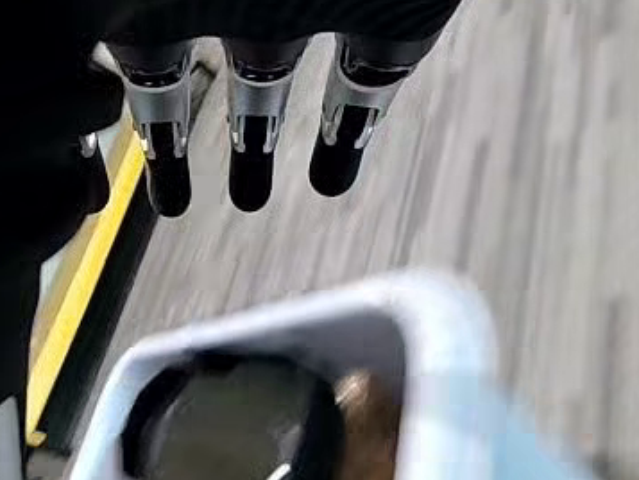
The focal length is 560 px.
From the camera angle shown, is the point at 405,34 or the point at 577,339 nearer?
the point at 405,34

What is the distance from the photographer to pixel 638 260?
698mm

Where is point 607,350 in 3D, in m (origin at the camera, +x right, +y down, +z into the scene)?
(0.304, 0.121, 0.665)

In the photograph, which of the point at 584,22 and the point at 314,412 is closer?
the point at 314,412

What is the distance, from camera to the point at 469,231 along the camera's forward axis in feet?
2.87

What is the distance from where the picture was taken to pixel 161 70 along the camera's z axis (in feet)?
0.40

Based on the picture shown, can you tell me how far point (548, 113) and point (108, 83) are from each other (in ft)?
2.97

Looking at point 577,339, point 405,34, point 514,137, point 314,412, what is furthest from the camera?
point 514,137

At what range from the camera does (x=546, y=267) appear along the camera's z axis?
767mm

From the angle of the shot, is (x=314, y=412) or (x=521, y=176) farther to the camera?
(x=521, y=176)

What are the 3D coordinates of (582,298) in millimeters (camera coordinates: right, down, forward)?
(298, 70, 715)

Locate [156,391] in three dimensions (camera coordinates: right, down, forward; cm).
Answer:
(-12.9, 12.0, 42.8)

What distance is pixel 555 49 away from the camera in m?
0.94

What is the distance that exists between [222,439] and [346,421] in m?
0.09

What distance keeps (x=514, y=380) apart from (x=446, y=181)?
0.35 metres

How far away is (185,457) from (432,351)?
0.22 m

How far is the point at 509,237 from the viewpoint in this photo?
32.53 inches

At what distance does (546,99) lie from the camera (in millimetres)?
906

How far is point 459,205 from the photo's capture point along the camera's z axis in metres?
0.91

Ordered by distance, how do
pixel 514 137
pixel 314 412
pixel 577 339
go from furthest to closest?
pixel 514 137 → pixel 577 339 → pixel 314 412

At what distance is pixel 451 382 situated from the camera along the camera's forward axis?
22.5 cm

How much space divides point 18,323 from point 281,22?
0.198 feet

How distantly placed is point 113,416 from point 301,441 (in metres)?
0.21
